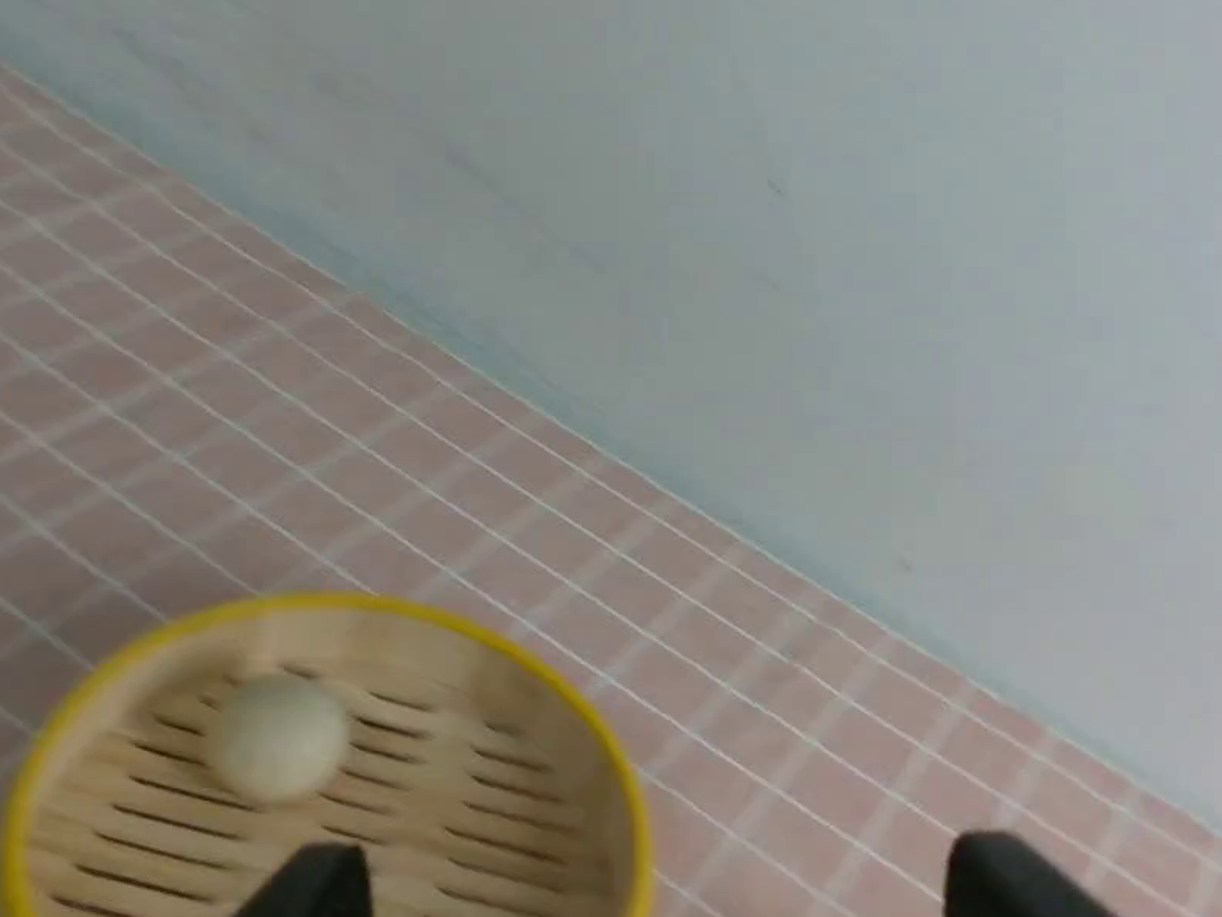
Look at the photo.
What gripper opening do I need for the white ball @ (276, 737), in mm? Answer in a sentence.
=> The width of the white ball @ (276, 737) is 53 mm.
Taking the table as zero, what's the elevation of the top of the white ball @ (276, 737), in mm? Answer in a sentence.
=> The top of the white ball @ (276, 737) is 64 mm above the table.
